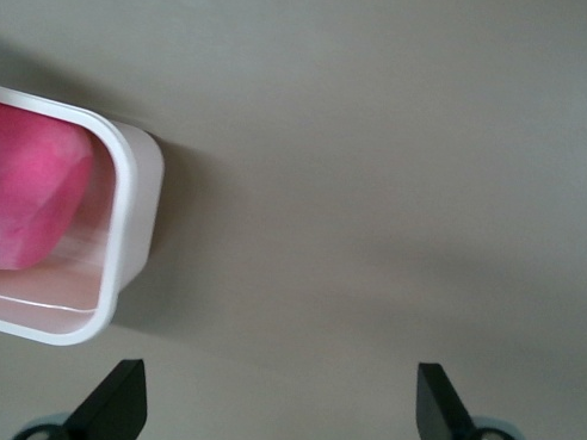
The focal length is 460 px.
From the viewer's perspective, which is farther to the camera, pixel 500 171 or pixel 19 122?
pixel 500 171

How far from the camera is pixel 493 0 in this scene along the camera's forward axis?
478 millimetres

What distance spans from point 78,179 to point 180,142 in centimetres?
12.0

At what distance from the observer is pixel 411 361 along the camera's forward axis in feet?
1.898

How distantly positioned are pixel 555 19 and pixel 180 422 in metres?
0.678

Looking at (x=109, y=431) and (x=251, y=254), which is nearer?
(x=109, y=431)

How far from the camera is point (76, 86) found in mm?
560

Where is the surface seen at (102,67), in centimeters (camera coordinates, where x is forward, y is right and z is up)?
(55.1, -22.6, 18.1)

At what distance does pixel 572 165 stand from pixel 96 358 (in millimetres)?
645

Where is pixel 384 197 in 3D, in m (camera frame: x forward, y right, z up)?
(0.539, 0.108, 0.027)

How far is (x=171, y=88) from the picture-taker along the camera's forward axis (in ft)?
1.789

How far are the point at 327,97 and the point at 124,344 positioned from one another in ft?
1.363

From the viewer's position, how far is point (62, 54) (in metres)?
0.554

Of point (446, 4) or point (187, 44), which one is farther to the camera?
point (187, 44)

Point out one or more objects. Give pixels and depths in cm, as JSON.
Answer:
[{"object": "box", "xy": [112, 228], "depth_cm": 43.1}, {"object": "toy", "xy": [10, 181], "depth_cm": 46.5}]

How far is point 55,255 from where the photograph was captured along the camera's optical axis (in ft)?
1.932

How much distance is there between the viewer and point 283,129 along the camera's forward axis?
1.767 feet

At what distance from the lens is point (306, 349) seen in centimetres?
59.4
